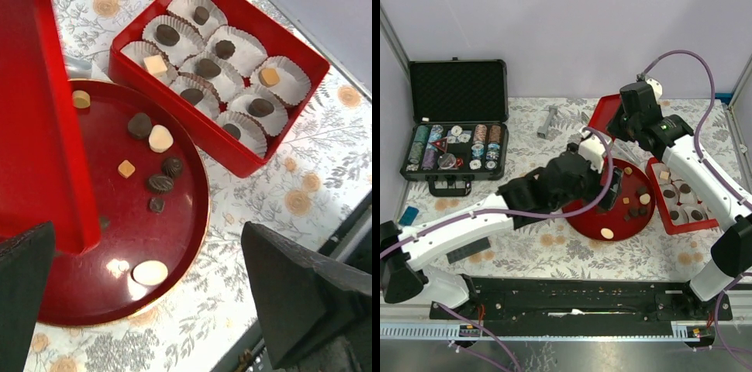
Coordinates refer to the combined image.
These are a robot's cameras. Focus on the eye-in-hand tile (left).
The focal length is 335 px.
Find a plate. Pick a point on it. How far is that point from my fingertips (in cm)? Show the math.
Where the fingertips would meet: at (148, 231), depth: about 14.9 cm
Plate: at (133, 233), depth: about 41.1 cm
Ahead = object depth - fingertip depth = 41.1 - 14.9 = 26.2 cm
Right of the fingertips: about -2.2 cm
Down from the fingertips: about 3.5 cm
Total distance = sqrt(ahead^2 + right^2 + down^2) = sqrt(26.2^2 + (-2.2)^2 + 3.5^2) = 26.5 cm
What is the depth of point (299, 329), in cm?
9.2
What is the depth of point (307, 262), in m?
0.09
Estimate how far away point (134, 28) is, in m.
0.45
